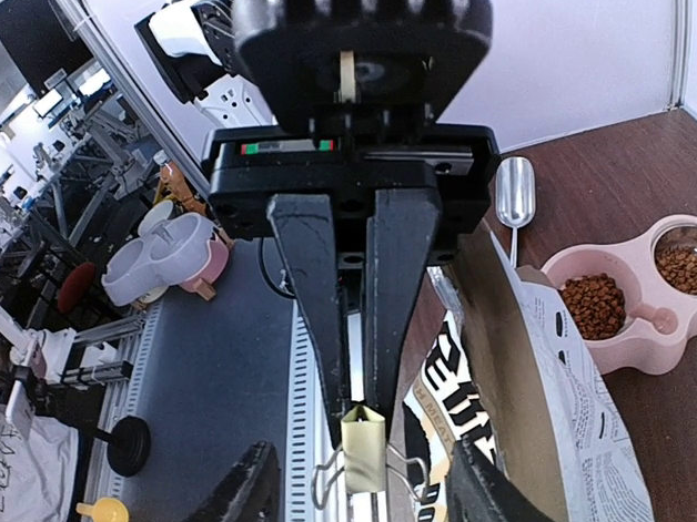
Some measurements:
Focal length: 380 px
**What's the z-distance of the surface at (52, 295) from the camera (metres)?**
2.369m

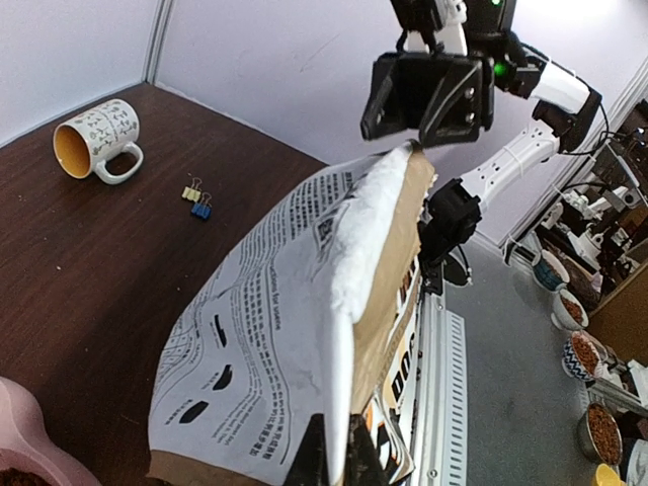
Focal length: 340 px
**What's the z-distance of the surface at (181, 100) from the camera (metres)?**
0.674m

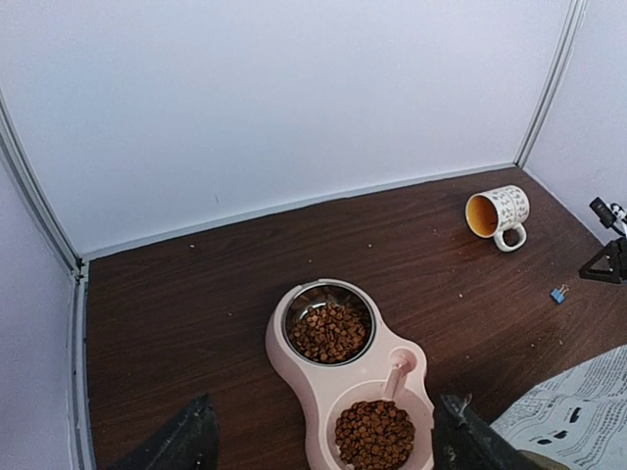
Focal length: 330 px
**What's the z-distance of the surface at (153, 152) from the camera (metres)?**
0.467m

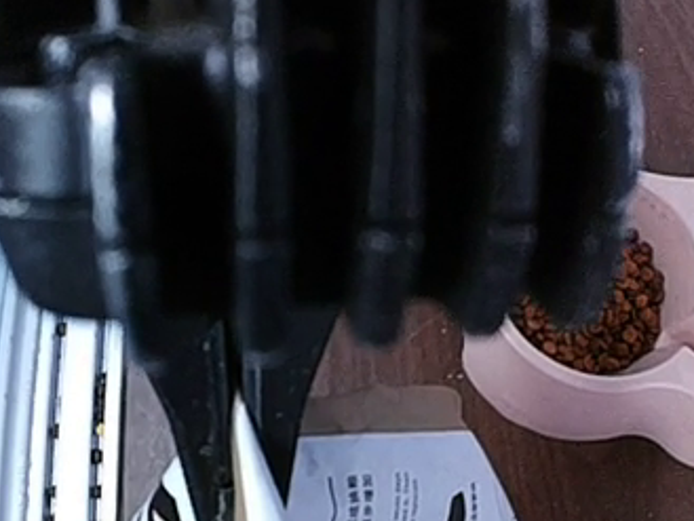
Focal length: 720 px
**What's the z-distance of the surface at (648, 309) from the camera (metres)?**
0.382m

